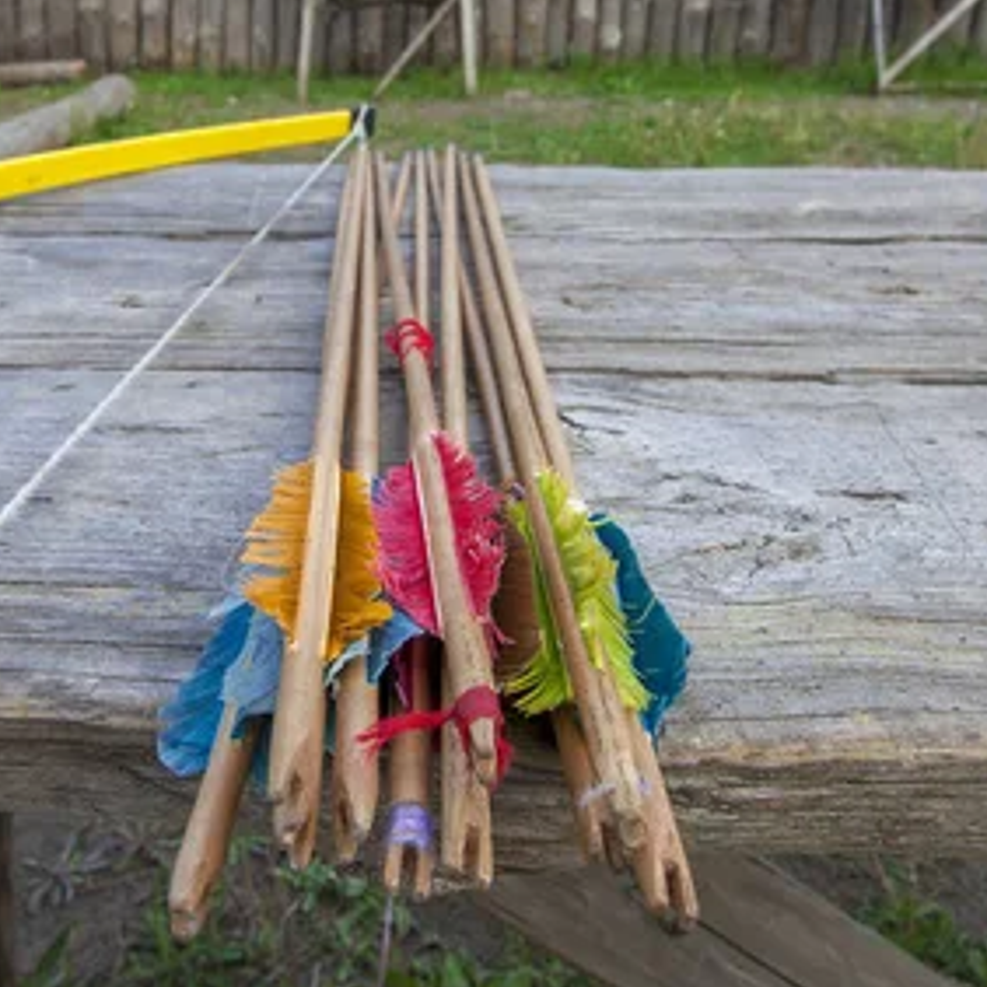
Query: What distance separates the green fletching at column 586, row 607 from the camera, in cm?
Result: Around 48.3 centimeters.
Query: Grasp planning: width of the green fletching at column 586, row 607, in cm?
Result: My estimate is 2.4 centimeters.
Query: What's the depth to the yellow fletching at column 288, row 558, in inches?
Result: It's roughly 20.4 inches from the lens.
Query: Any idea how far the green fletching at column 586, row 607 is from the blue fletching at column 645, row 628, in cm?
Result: Estimated: 2.5 centimeters.
